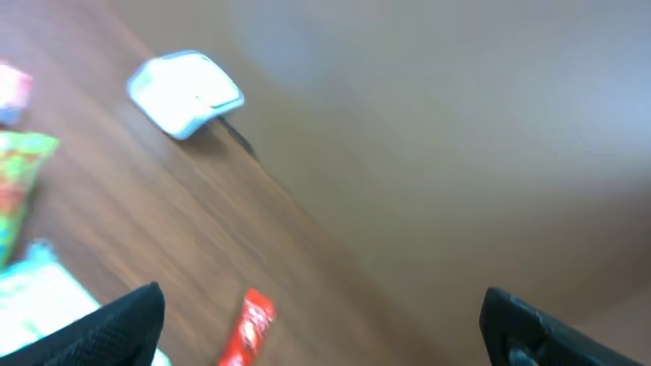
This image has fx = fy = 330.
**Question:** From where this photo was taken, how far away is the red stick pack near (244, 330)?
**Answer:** 321 mm.

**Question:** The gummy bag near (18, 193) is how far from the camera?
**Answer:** 217 mm.

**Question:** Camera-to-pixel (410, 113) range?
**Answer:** 569 mm.

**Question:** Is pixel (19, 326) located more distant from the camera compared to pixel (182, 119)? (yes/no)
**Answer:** No.

